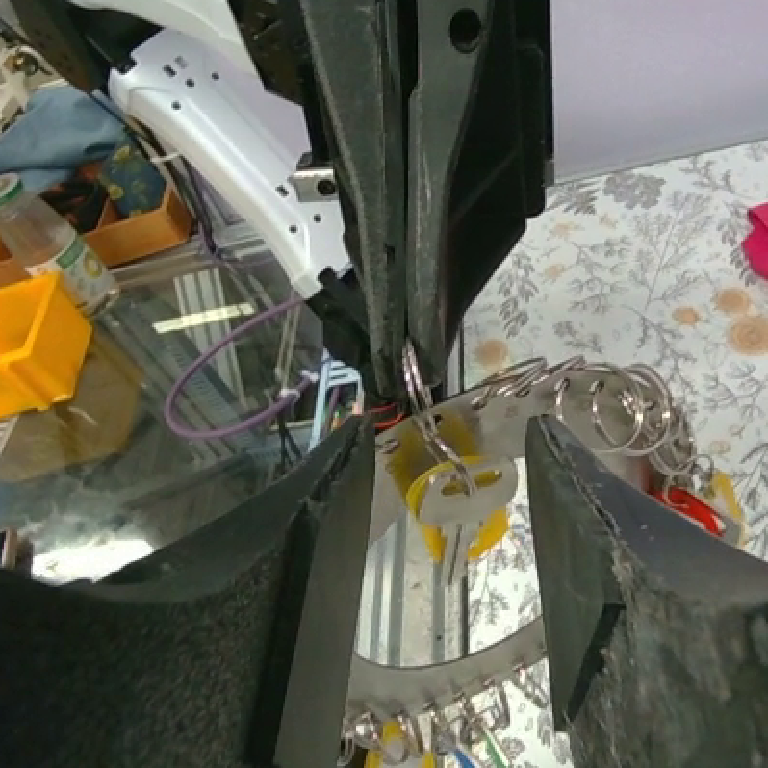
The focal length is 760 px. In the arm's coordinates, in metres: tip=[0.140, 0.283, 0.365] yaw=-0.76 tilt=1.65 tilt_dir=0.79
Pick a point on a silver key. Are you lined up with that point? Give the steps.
Silver key: pixel (455, 509)
Going straight down, the gripper lands at: (491, 513)
Gap right in the image ≈ -0.008 m
Gap up in the image ≈ 0.002 m
Image right, in the arm's axes = (cos(yaw), sin(yaw)) = (cos(-0.76), sin(-0.76)) = (0.725, -0.689)
Image up, in the arm's axes = (-sin(yaw), cos(yaw)) = (0.689, 0.725)
Move = gap right · image right + gap up · image up = -0.008 · (0.725, -0.689) + 0.002 · (0.689, 0.725) = (-0.004, 0.007) m
Goal = tip + move = (0.140, 0.283) + (-0.004, 0.007) = (0.136, 0.290) m
Length of the move = √((-0.004)² + 0.007²) = 0.008 m
Lined up (within 0.02 m)? 0.008 < 0.02, so yes
